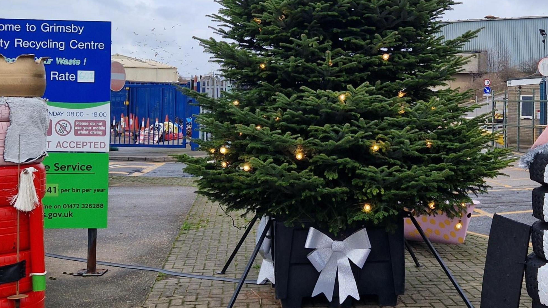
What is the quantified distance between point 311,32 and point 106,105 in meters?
2.53

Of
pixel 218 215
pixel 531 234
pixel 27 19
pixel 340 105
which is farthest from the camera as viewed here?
pixel 218 215

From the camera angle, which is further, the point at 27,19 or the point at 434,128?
the point at 27,19

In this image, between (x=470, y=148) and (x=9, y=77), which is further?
(x=470, y=148)

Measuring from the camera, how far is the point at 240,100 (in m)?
6.23

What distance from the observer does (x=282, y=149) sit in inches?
230

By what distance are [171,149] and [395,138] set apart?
22424 millimetres

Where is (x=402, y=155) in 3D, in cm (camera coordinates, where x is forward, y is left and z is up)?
(584, -107, -1)

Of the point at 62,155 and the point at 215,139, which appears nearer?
the point at 215,139

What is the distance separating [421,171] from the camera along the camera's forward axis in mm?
5598

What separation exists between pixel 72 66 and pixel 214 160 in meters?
2.17

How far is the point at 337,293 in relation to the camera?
6.32 meters

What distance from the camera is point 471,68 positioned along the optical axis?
163 feet

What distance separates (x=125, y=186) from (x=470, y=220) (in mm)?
8363

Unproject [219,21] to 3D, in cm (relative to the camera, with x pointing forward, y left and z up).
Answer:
(662, 48, 121)

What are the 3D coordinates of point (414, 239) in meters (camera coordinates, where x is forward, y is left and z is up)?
(9.18, -1.84, -1.12)

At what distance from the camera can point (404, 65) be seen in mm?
6326

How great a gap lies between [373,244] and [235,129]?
1.59 meters

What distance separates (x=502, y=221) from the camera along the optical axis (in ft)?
15.3

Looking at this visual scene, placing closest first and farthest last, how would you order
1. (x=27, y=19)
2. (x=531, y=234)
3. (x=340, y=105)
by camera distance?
(x=531, y=234) < (x=340, y=105) < (x=27, y=19)

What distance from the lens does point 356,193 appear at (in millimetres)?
5724

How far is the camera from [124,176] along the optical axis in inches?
748

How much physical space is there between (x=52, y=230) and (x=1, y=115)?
21.4ft
